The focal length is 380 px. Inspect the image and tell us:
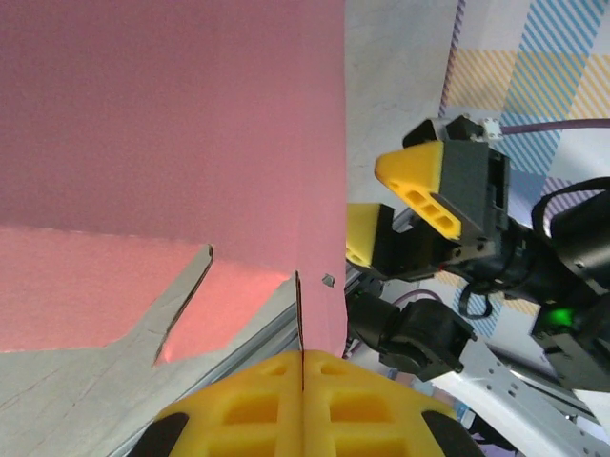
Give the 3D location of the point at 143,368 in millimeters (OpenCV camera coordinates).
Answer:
(-109, 97, 260)

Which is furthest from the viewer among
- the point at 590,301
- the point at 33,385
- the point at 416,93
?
the point at 416,93

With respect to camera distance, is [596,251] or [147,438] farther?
[596,251]

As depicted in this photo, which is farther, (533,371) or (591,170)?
(533,371)

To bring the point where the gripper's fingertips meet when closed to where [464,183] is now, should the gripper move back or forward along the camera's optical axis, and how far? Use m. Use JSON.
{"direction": "forward", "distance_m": 0.119}

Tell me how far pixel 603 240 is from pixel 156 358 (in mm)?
312

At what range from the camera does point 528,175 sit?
23.57 inches

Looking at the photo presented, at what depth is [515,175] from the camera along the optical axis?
611 mm

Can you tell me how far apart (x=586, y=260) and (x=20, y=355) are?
1.129ft

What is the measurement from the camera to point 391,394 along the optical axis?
0.225ft

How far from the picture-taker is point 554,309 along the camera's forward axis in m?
0.285

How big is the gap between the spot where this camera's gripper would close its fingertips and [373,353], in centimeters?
41.8

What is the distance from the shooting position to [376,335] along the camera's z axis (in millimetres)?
450

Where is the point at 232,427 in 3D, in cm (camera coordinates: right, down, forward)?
(-1.1, 3.1, 5.9)

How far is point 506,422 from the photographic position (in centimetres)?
37.8

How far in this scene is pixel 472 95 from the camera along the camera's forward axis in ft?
1.976

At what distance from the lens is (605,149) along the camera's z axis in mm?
526

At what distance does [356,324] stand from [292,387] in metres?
0.409

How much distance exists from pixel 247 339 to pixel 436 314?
0.218 m

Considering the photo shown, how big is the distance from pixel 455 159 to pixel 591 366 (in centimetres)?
18.9

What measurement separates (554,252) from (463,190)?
118 mm

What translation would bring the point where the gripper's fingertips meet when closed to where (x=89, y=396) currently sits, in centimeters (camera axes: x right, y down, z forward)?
(-13.3, 6.9, 13.9)

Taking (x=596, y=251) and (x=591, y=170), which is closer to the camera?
(x=596, y=251)

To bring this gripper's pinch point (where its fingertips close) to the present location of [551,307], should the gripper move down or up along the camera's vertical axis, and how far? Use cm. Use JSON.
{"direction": "down", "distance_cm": 2.6}

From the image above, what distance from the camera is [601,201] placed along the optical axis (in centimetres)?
24.4

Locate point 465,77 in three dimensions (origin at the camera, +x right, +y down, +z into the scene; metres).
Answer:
(0.267, -0.245, 0.598)

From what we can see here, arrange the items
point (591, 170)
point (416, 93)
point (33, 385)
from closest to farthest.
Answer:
point (33, 385) → point (416, 93) → point (591, 170)
